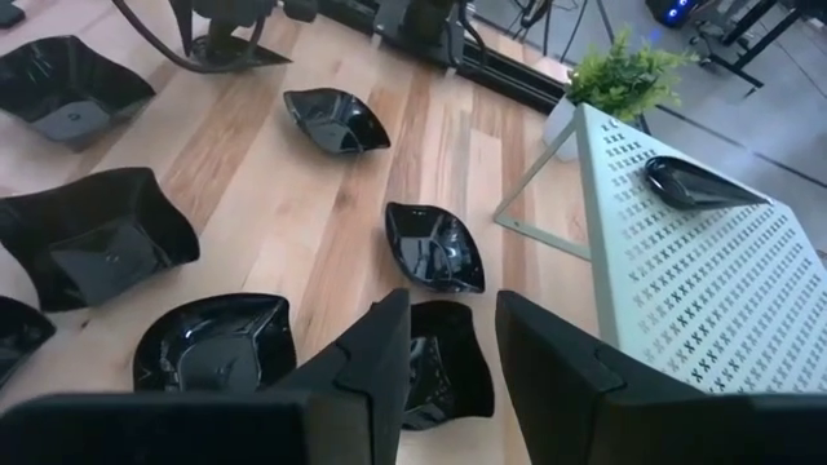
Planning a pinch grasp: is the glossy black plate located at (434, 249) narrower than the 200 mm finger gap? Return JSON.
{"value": true}
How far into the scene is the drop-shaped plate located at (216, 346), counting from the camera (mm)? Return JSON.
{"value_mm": 259}
